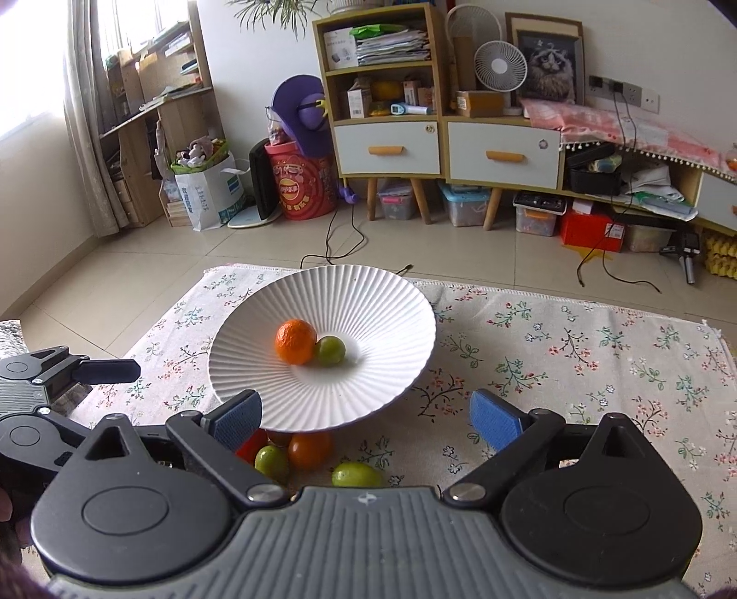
In this image, is the point at [113, 294] over 0.8 m away from the camera?
yes
which of the point at [236, 250] and the point at [368, 157] does the camera see from farther away
the point at [236, 250]
Give me the direct distance from the point at [428, 118] to the point at [236, 250]. Round it.
0.85 m
Is the point at [464, 83] more in the foreground than the point at [304, 94]?
yes
I'm trying to figure out if the point at [428, 118] or the point at [178, 256] is closer to the camera. Which?
the point at [428, 118]
